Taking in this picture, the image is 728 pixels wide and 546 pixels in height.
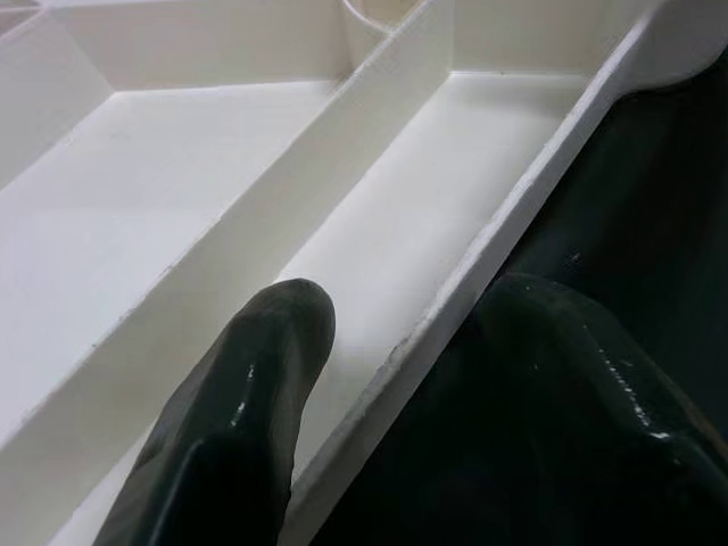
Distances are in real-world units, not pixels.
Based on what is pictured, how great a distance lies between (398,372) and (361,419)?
0.012 m

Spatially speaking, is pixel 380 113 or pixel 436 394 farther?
pixel 380 113

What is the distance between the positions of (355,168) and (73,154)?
0.155 metres

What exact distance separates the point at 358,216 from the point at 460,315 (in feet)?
0.192

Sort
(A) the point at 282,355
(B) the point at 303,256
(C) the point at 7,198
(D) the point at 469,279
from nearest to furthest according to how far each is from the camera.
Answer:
1. (A) the point at 282,355
2. (D) the point at 469,279
3. (B) the point at 303,256
4. (C) the point at 7,198

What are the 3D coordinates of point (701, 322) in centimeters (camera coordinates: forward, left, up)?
(10.5, -7.5, -1.1)

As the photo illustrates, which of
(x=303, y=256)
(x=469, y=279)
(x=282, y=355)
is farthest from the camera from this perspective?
(x=303, y=256)

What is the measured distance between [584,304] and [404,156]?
99 mm

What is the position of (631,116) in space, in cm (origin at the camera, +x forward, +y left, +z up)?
(13.7, -7.8, 4.6)

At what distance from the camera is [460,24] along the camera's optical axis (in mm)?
158

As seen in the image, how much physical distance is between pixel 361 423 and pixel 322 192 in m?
0.082

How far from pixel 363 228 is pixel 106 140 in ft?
0.506

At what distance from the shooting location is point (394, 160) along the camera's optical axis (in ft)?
0.521

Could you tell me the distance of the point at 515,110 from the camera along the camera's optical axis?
0.515ft

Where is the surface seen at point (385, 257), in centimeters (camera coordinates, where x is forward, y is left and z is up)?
(13.3, -0.5, 0.4)

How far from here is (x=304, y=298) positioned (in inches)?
3.33

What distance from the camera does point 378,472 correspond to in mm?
97

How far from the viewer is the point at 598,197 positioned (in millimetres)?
126

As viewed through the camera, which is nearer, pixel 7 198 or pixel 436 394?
pixel 436 394

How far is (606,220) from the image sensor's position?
0.123 meters

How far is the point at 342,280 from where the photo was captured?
13.1 centimetres

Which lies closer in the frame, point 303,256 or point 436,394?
point 436,394

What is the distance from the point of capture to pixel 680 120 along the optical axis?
13.3 cm
